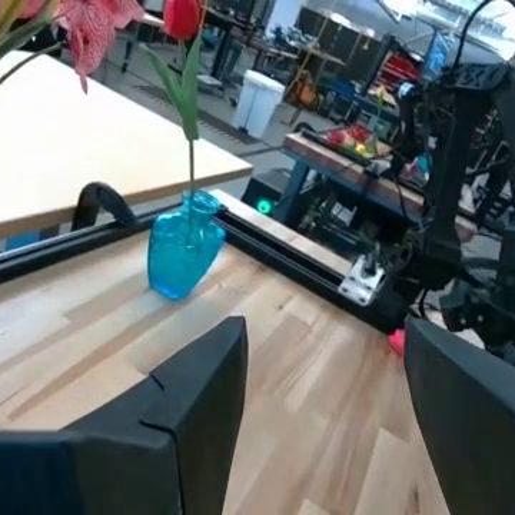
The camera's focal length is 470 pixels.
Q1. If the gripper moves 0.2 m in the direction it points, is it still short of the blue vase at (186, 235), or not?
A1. yes

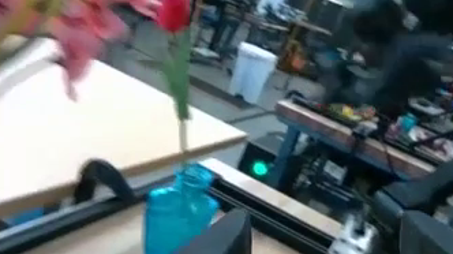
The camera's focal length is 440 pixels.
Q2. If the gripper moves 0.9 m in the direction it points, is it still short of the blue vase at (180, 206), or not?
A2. no

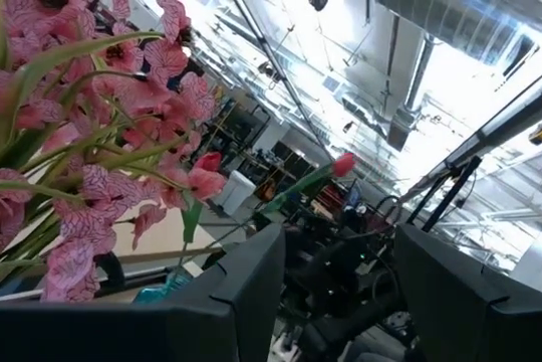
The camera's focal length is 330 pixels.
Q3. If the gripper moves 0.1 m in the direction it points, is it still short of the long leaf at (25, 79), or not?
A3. no

